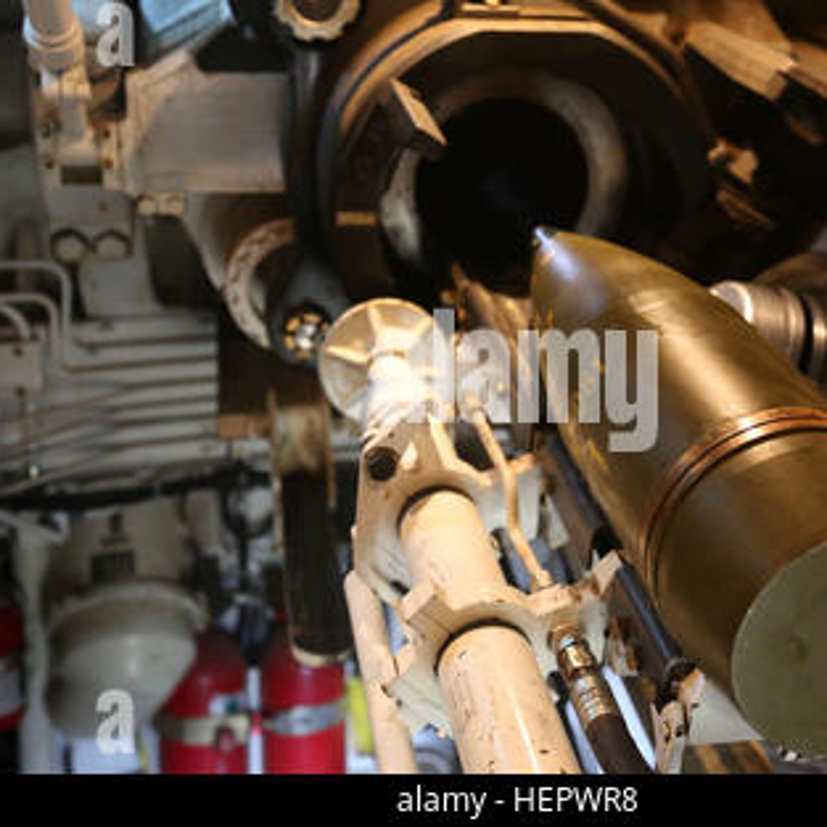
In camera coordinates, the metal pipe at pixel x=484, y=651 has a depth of 123 centimeters.
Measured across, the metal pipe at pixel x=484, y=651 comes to 6 centimeters.
